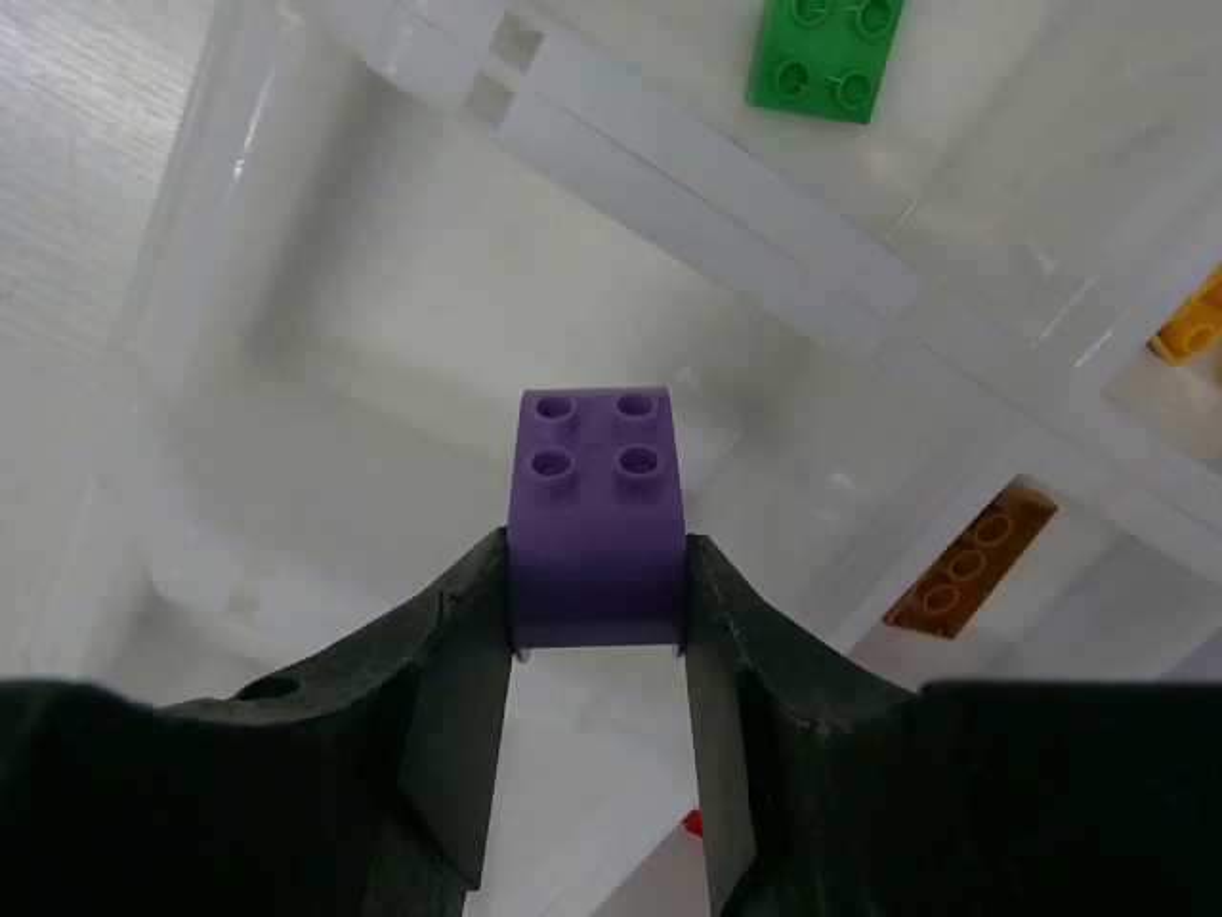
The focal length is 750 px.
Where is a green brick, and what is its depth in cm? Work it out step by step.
Pixel: (837, 54)
Opposite edges: (756, 39), (885, 65)
Apparent size = sqrt((885 - 756)^2 + (65 - 39)^2) = 132 px
Actual size: about 3.3 cm
Depth = focal length * actual size / apparent size = 750 * 3.3 / 132 = 18.8 cm
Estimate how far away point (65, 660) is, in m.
0.220
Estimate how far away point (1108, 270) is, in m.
0.144
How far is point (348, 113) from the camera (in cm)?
18.5
